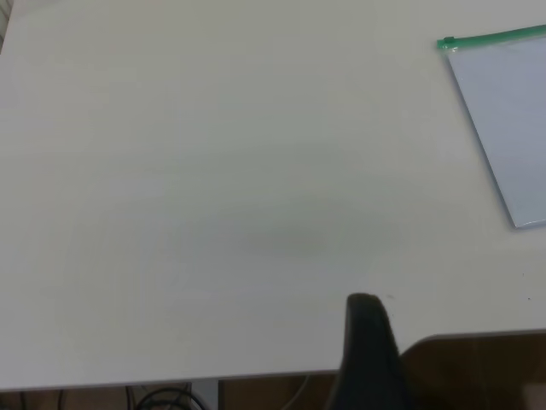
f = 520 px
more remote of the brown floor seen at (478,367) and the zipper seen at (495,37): the brown floor
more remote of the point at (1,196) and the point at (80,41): the point at (80,41)
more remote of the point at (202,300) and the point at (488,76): the point at (488,76)
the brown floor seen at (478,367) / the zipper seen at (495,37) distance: 852 millimeters
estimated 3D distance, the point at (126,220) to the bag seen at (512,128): 401 millimeters
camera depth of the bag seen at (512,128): 540 millimeters
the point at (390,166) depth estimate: 530 millimeters
